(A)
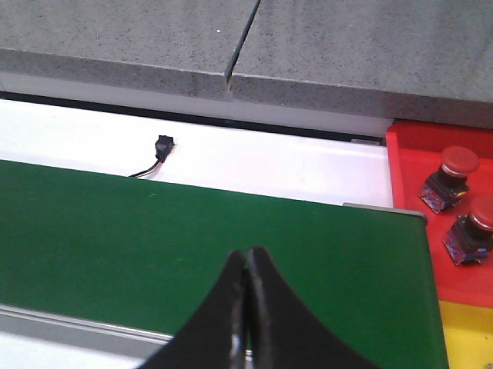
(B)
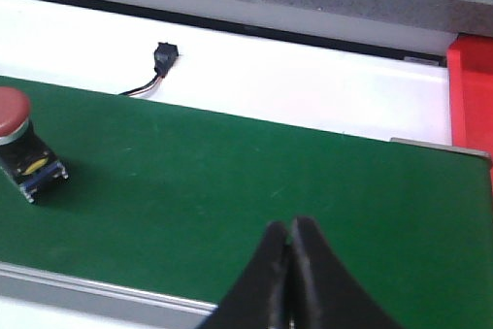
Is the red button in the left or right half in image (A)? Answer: right
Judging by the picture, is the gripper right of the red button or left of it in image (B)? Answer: right
